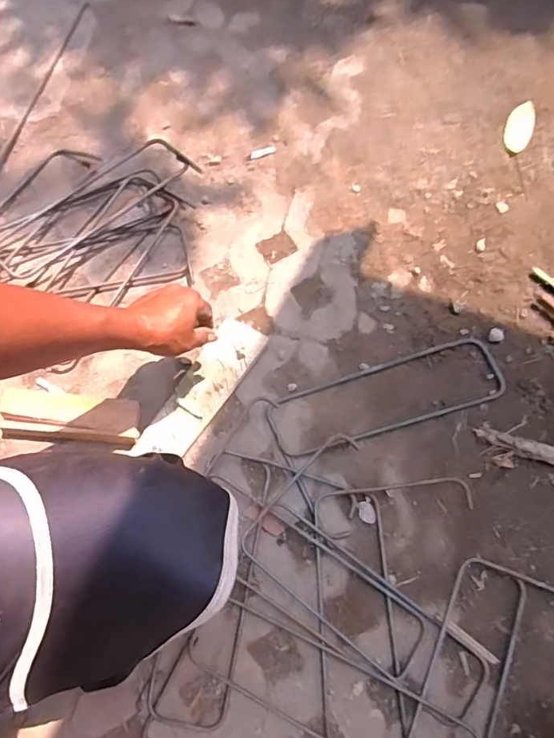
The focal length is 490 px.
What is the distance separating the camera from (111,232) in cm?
82.0

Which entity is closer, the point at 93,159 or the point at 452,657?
the point at 452,657

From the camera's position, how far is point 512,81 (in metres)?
1.050

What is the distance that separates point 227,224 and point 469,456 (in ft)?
1.714

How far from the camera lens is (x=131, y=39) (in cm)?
102.3

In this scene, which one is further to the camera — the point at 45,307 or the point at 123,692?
the point at 123,692

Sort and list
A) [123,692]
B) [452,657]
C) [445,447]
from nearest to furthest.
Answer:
[123,692] → [452,657] → [445,447]

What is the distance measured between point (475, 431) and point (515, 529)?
145 millimetres

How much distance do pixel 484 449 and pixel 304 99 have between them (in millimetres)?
673

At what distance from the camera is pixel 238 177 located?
2.959ft

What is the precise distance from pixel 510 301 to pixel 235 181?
0.481 metres

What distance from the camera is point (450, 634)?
61.3 centimetres

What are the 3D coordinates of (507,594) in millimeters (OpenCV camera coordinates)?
(293, 296, 645)

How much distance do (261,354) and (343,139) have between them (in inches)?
16.82

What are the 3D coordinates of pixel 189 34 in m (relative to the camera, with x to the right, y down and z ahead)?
(-0.179, -0.611, 1.043)

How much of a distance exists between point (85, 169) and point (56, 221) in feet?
0.363

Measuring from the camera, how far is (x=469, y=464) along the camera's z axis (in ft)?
2.381

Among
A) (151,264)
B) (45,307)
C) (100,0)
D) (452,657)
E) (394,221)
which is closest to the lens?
(45,307)

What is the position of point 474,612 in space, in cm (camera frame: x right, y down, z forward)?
(25.1, 31.8, 63.2)

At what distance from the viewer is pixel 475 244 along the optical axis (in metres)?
0.893

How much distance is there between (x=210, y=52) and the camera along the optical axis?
1.024 metres

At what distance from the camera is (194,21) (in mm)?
1051

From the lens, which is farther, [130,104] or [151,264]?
[130,104]
